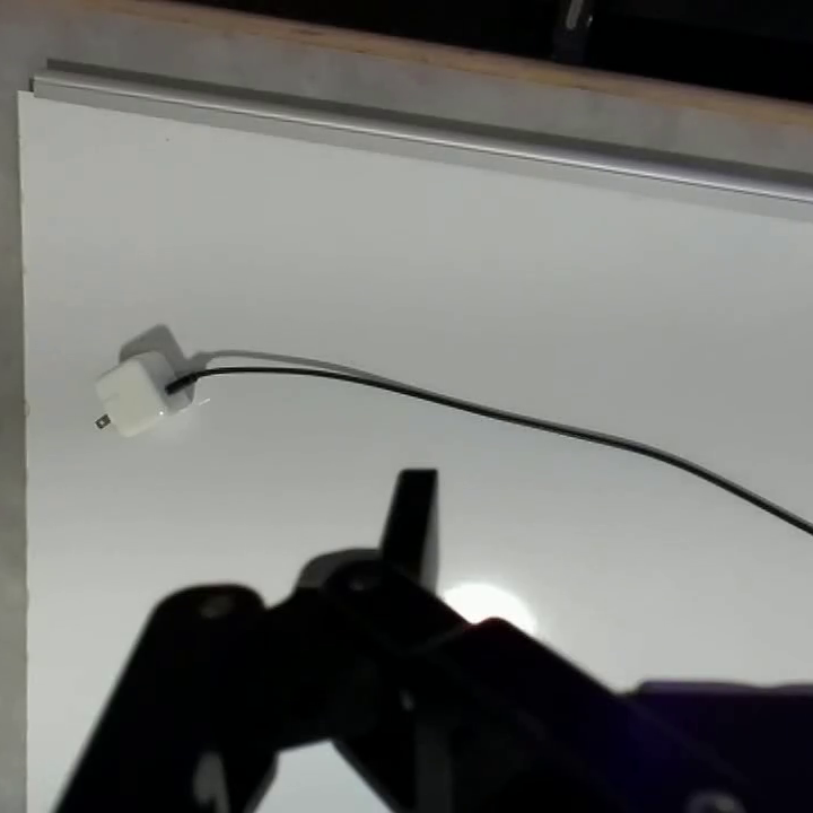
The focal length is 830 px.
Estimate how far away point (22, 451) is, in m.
0.623
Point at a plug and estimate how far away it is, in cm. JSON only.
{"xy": [138, 402], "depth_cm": 54.6}
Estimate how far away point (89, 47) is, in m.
0.533
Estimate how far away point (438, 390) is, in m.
0.527
